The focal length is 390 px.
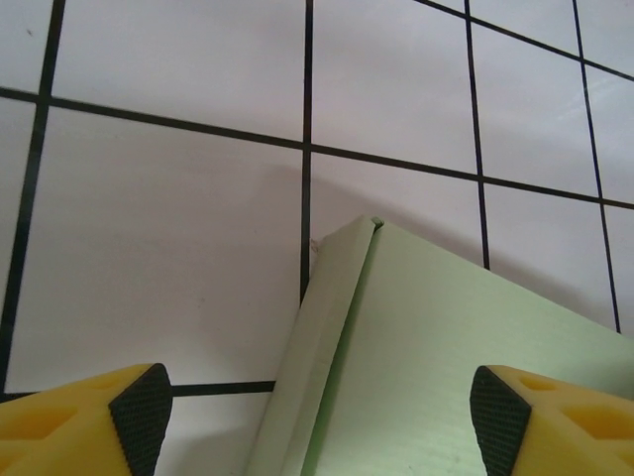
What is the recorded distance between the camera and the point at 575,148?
9.68 inches

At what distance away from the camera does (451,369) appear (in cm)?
13.4

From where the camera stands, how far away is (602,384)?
0.162 metres

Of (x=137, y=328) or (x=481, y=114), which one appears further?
(x=481, y=114)

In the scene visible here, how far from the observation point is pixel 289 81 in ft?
0.579

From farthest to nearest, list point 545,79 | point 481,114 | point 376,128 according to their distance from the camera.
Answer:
1. point 545,79
2. point 481,114
3. point 376,128

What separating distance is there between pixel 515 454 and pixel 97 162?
0.151m

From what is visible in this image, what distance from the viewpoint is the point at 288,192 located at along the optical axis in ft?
0.548

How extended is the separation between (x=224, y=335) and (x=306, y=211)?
0.061 metres

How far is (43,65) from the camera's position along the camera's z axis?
139 mm

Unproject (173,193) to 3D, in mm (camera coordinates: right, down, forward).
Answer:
(-54, -18, 149)

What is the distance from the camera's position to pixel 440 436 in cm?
12.8

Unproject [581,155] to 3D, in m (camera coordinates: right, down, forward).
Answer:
(0.169, -0.054, 0.247)

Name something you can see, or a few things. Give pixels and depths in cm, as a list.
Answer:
- box (446,357): 13.4 cm

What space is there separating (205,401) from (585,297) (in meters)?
0.216

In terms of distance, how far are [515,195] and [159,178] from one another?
7.27 inches

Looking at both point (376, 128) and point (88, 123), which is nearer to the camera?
point (88, 123)

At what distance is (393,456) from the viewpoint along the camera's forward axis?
12.1cm
